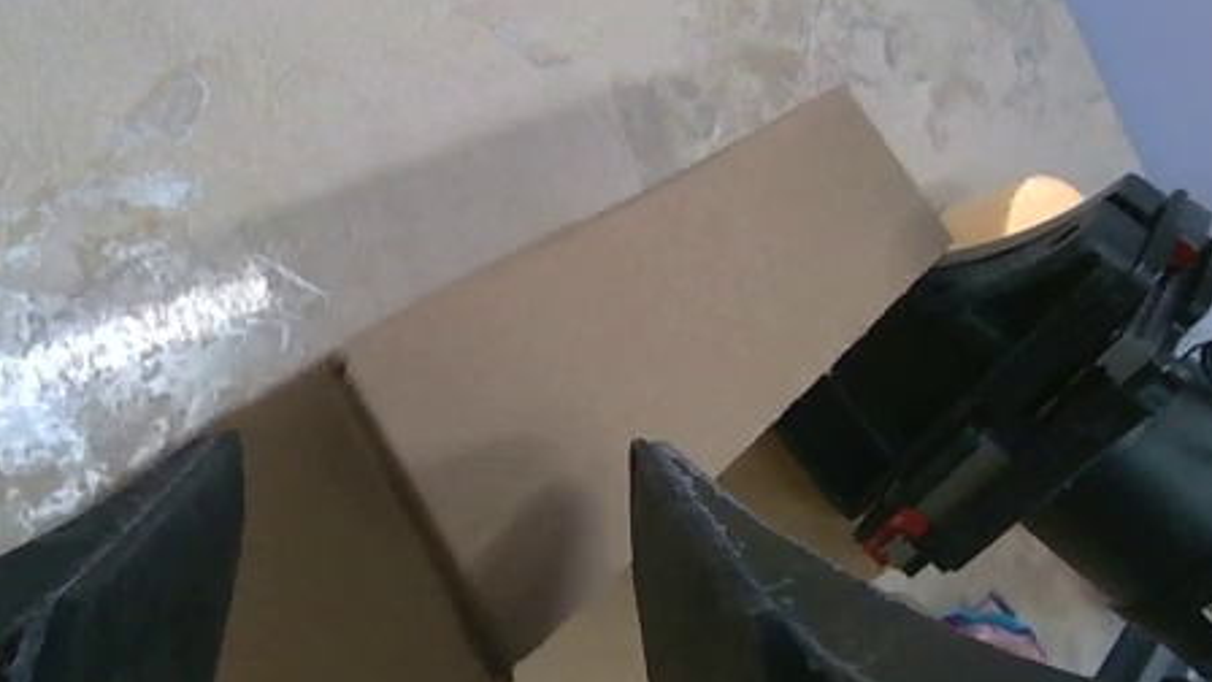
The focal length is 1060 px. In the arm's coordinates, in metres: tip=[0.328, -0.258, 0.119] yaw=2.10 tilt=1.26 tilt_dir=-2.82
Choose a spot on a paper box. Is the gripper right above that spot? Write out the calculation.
Paper box: at (439, 472)
Going straight down, the gripper lands at: (432, 459)
Gap right in the image ≈ -0.002 m
Gap up in the image ≈ -0.003 m
Image right, in the arm's axes = (cos(yaw), sin(yaw)) = (cos(2.10), sin(2.10)) = (-0.505, 0.863)
Image up, in the arm's axes = (-sin(yaw), cos(yaw)) = (-0.863, -0.505)
Move = gap right · image right + gap up · image up = -0.002 · (-0.505, 0.863) + (-0.003) · (-0.863, -0.505) = (0.004, 0.000) m
New position = tip + move = (0.328, -0.258) + (0.004, 0.000) = (0.332, -0.258) m
Length of the move = √(0.004² + 0.000²) = 0.004 m
Lined up (within 0.02 m)? 0.004 < 0.02, so yes
